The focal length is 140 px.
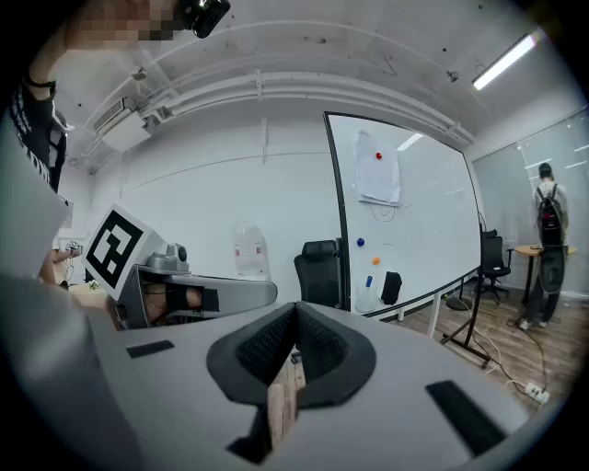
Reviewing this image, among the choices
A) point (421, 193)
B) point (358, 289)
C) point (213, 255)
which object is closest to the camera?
point (358, 289)

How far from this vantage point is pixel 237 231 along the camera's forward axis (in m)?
1.199

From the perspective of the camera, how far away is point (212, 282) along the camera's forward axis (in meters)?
0.107

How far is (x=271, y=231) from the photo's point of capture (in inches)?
57.16

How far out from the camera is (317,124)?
5.185 feet

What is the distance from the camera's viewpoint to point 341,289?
467 millimetres

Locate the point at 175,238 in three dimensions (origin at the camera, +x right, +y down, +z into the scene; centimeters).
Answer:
(-149.3, 5.4, 140.3)

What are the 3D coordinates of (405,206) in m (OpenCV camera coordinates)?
(0.473, -0.121, 0.501)

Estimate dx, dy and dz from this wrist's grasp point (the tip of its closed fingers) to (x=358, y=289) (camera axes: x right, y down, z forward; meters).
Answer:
(0.241, 0.152, 0.364)

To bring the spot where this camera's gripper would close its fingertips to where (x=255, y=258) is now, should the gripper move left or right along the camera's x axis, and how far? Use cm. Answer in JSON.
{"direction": "left", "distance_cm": 36.3}

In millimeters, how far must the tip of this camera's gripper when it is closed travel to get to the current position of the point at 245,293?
45

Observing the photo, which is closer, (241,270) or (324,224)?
(241,270)

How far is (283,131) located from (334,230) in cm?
142.2

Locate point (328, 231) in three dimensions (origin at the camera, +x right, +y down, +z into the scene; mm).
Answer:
(348, -33, 1466)

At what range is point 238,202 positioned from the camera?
1.465 metres

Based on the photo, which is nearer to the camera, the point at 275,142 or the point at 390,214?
the point at 390,214

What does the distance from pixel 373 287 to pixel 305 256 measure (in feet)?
2.774

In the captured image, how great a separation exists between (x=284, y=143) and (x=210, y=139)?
1.068 meters

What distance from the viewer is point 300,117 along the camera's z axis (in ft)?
5.188

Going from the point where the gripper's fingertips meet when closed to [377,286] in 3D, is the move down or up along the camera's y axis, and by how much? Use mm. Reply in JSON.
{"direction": "down", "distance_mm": 150}

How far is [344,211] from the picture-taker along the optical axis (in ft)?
1.589

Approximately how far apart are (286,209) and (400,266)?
1.193 m

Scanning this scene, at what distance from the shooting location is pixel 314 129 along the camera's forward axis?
157.0 centimetres

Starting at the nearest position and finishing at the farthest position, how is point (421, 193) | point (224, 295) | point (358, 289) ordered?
point (224, 295), point (358, 289), point (421, 193)

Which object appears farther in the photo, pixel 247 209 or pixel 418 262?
pixel 247 209

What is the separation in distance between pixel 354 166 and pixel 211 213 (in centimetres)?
153.6

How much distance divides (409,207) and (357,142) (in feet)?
1.176
